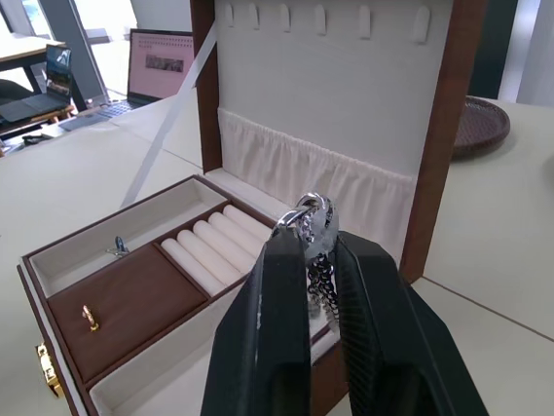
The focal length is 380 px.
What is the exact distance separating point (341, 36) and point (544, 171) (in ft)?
1.081

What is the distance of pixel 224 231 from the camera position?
0.934 ft

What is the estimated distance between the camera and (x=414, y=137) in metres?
0.204

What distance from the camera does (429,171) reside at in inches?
7.98

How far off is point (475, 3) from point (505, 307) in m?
0.215

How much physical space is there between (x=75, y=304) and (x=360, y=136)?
8.22 inches

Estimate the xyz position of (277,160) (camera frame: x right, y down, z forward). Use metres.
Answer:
(0.000, -0.038, 0.304)

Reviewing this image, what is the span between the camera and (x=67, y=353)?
0.692ft

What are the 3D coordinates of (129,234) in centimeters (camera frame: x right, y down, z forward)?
(-13.0, 2.3, 33.7)

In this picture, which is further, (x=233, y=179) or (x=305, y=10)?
(x=233, y=179)

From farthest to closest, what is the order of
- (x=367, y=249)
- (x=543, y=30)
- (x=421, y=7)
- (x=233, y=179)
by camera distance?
(x=543, y=30) > (x=233, y=179) > (x=421, y=7) > (x=367, y=249)

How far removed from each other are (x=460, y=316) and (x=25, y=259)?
13.07 inches

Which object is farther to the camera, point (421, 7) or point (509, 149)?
point (509, 149)

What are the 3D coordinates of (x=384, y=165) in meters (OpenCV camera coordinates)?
(0.064, -0.026, 0.226)

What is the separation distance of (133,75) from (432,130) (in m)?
1.408

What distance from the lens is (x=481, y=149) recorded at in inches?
17.84

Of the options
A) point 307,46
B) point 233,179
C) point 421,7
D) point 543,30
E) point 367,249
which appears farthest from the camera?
point 543,30

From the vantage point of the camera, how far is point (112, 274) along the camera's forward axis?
26.1 cm

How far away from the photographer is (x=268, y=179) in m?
0.322

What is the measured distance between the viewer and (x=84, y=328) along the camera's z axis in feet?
0.739

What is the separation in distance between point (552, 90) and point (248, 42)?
0.706 m

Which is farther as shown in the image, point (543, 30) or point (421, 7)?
point (543, 30)

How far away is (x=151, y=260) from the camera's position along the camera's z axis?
26.7 centimetres
